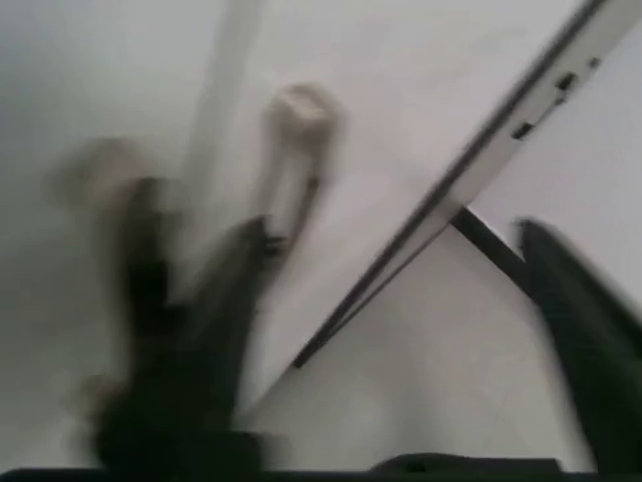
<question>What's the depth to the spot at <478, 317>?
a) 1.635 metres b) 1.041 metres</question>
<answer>b) 1.041 metres</answer>
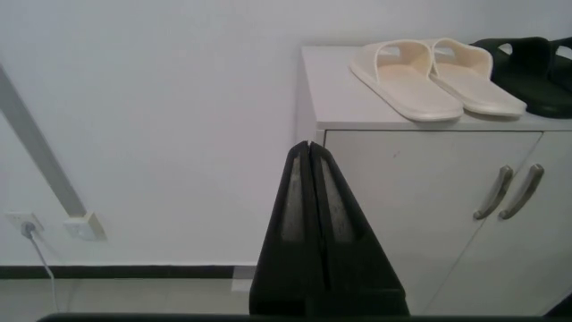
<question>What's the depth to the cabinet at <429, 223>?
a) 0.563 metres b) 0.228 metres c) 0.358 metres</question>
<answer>c) 0.358 metres</answer>
